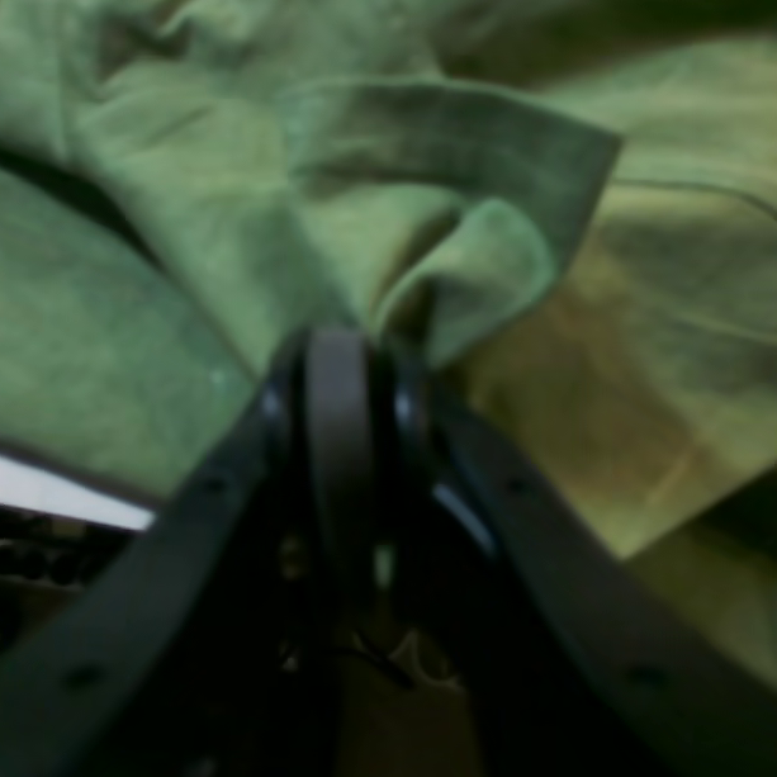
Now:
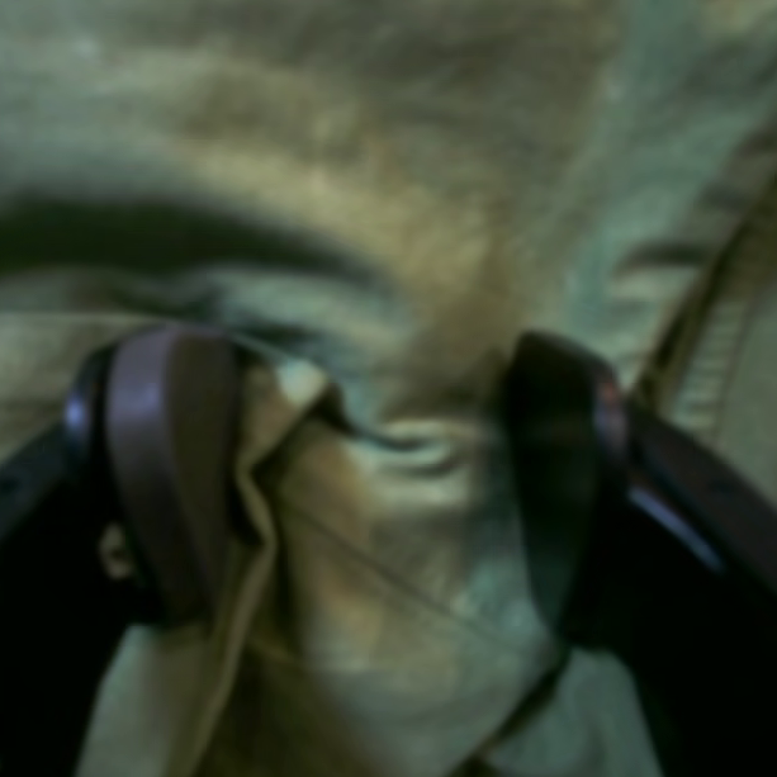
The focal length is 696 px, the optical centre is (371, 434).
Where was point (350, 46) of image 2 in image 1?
out of view
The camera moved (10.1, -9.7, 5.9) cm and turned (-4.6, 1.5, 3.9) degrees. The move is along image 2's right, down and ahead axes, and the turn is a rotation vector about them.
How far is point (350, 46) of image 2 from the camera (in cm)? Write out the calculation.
In image 1: out of view, so can't triangulate
Estimated depth ~ 10.5 cm
